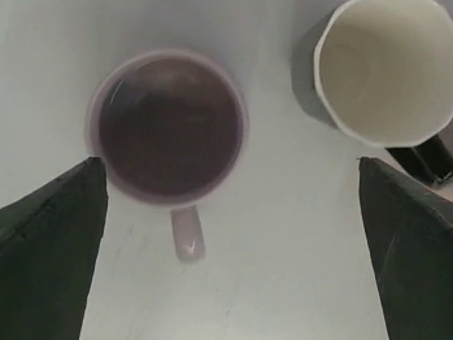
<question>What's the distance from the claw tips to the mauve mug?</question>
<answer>0.215 meters in a straight line.</answer>
